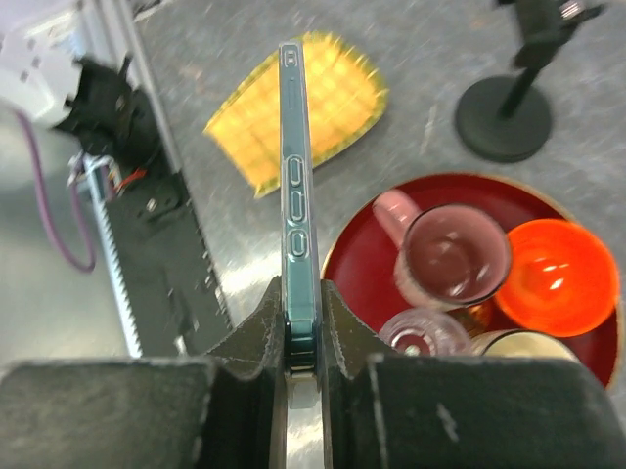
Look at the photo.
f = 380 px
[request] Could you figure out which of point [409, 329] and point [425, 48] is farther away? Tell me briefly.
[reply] Point [425, 48], it's more distant.
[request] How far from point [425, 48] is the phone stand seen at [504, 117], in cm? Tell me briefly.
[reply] Roughly 14.5 cm.
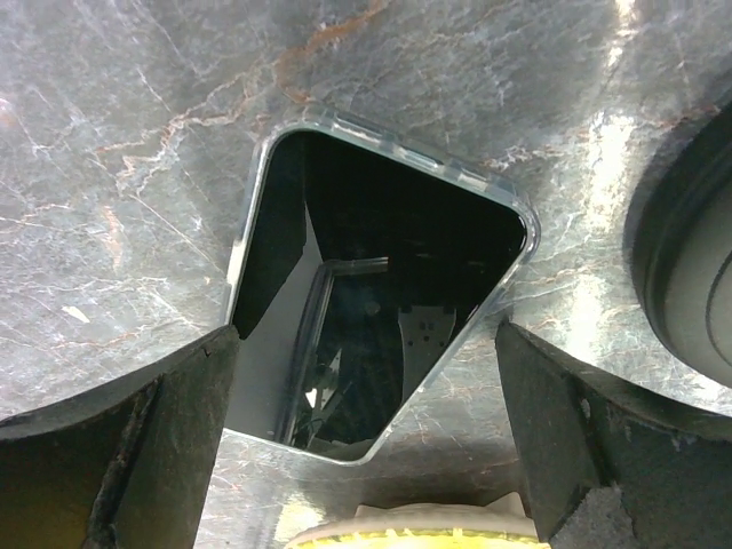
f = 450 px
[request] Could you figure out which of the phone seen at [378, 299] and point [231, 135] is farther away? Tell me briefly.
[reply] The phone seen at [378, 299], it's more distant.
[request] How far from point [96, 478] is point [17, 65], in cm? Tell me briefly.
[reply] Roughly 10.2 cm.
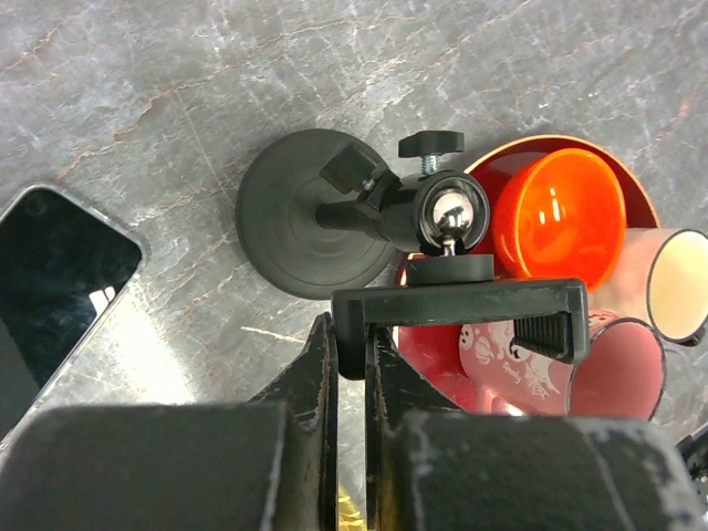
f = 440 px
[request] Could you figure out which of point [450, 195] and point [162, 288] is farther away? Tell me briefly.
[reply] Point [162, 288], it's more distant.
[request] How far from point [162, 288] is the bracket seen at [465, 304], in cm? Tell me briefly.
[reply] Roughly 21.9 cm.
